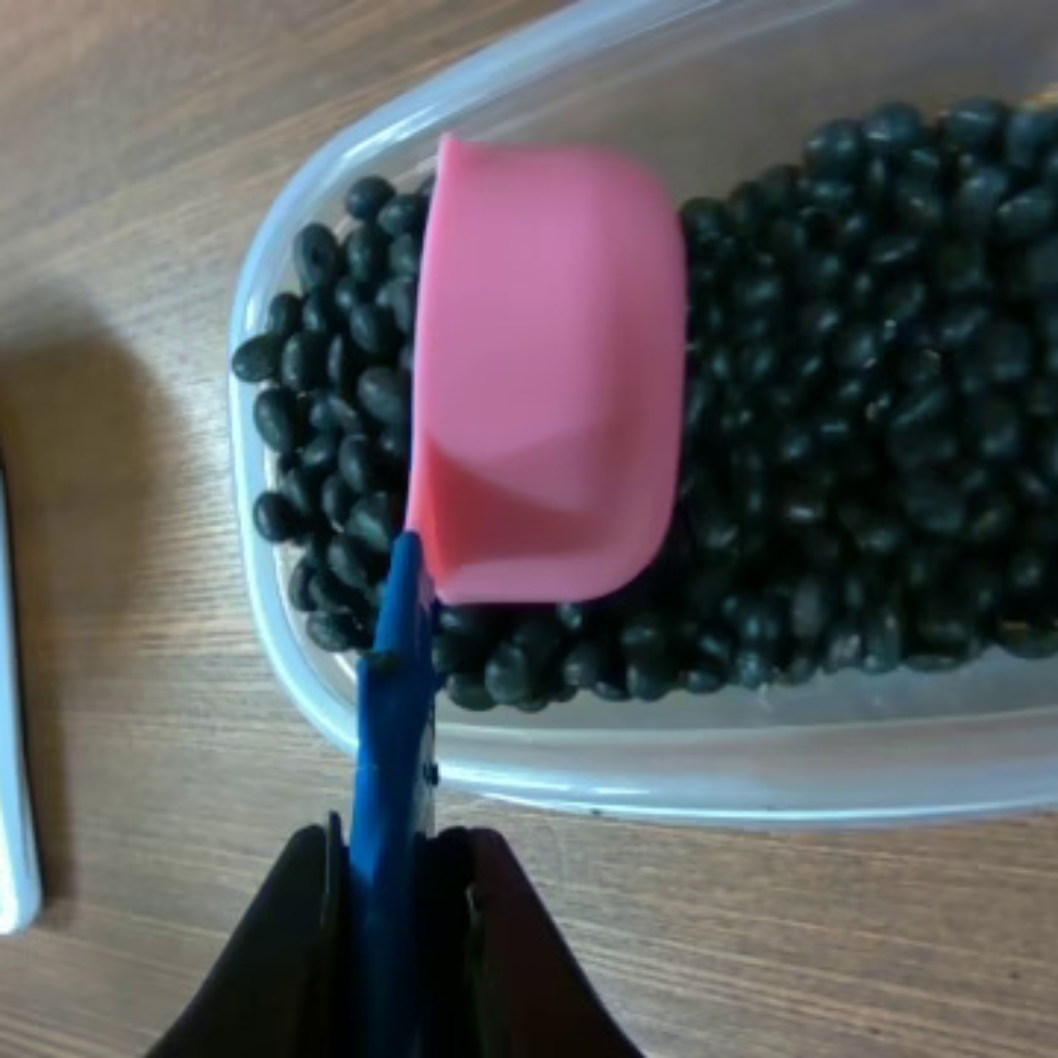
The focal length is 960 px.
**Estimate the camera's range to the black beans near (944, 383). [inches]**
~6.1 inches

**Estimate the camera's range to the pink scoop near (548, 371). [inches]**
~5.0 inches

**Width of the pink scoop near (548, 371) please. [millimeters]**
~38 millimeters

